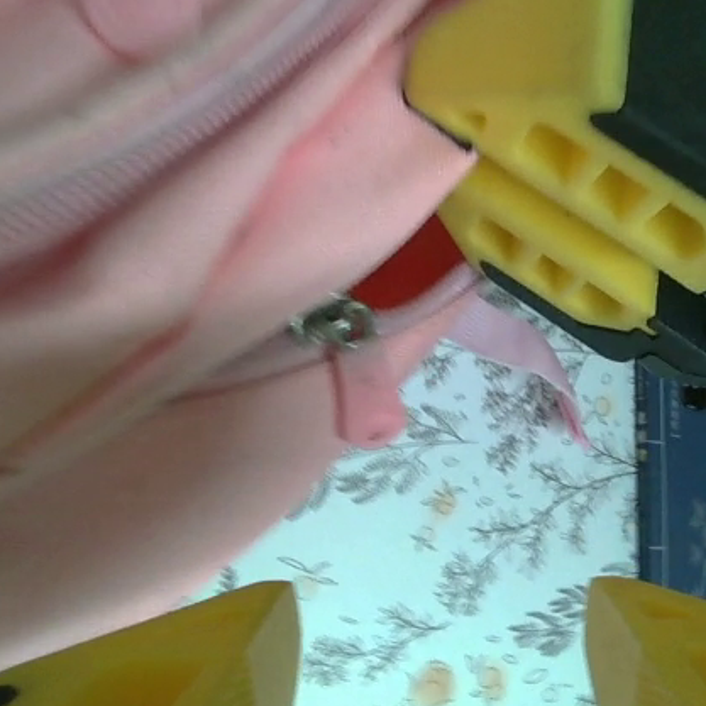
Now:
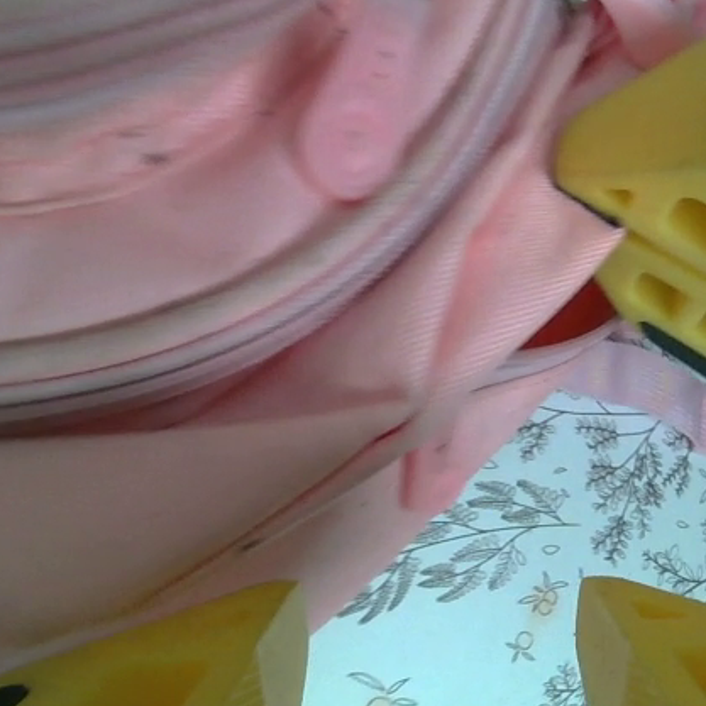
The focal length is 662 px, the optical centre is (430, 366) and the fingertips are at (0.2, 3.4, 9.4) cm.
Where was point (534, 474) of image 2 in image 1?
[436, 400]
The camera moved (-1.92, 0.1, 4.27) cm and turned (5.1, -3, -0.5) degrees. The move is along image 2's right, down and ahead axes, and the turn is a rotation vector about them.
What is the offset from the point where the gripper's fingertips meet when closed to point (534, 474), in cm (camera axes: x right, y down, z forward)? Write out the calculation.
In image 1: (436, 400)
Lens distortion: small
With the camera's turn undone = (436, 400) rotated by (-5.1, 3, 0.5) degrees = (470, 460)
Disparity in x = 470 - 534 = -64 px
Pixels from centre = 470 - 430 = 40 px
Depth = (focal length * move right - pixels from centre * move ahead) / disparity = (662 * (-1.92) - 40 * 4.27) / (-64) = (-1271.04 - 170.8) / (-64) = -1441.84 / (-64) = 22.5 cm
Right of the camera = (x - centre x) * depth / focal length = (534 - 430) * 22.5 / 662 = 3.5 cm
Down from the camera = (y - centre y) * depth / focal length = (474 - 366) * 22.5 / 662 = 3.7 cm
Offset = (right, down, depth) - fingertips = (3.5, 3.7, 22.5) - (0.2, 3.4, 9.4) = (3.3, 0.3, 13.1) cm
Is that point where the fingertips would close? no
